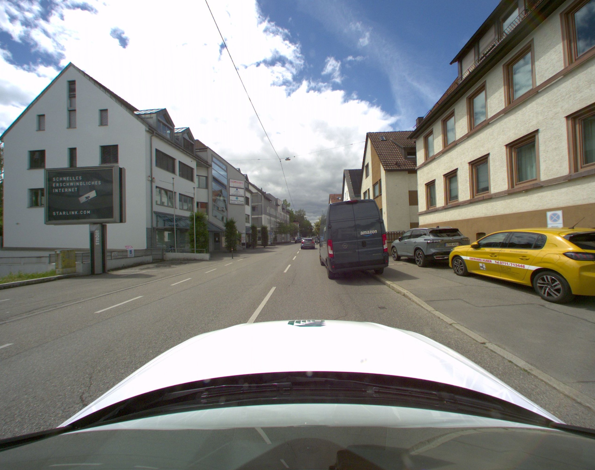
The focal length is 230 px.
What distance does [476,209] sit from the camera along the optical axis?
9.32 meters

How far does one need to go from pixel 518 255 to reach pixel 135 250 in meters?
18.3

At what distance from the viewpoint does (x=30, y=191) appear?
19881 millimetres

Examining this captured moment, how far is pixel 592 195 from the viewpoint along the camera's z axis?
5444mm

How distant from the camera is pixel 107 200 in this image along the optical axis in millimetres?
11492

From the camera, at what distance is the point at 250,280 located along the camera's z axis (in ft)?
27.9

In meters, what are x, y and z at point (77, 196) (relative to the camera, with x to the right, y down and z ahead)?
(-11.08, -1.92, 11.68)

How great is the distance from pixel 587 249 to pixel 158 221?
23229 mm

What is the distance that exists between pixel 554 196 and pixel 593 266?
3581 mm

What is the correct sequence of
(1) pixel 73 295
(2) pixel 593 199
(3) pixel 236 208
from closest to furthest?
(2) pixel 593 199 < (1) pixel 73 295 < (3) pixel 236 208

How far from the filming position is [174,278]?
1006 cm

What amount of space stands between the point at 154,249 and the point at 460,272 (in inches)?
753

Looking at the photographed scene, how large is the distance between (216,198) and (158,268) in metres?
16.6

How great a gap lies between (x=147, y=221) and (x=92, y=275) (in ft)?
25.7

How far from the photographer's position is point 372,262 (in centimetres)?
744

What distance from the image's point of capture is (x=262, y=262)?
50.5 feet

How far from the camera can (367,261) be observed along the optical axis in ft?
24.6

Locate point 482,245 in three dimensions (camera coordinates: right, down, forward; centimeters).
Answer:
(523, 28, 624)

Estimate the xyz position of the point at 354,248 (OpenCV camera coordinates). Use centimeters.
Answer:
(191, 43, 745)

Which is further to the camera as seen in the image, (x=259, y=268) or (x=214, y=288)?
(x=259, y=268)

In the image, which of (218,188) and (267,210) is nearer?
(218,188)

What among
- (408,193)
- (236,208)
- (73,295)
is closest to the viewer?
(73,295)

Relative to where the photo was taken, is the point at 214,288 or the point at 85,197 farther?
the point at 85,197
